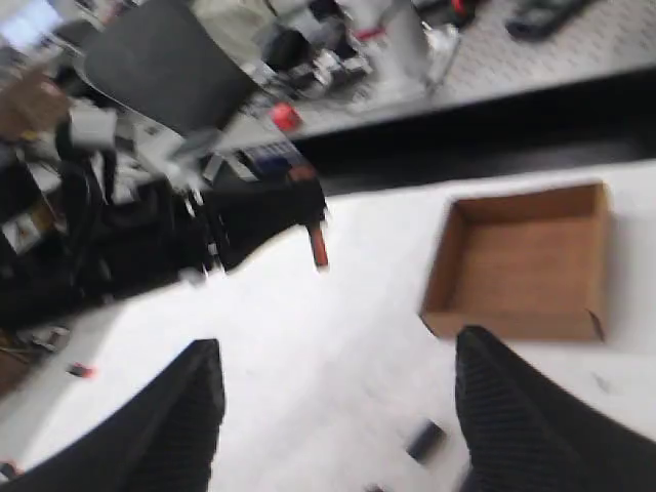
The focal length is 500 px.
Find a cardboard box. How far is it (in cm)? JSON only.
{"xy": [518, 271], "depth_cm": 51.2}
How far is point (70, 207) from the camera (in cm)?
30.6
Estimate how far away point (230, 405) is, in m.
0.59
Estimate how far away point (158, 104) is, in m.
1.61
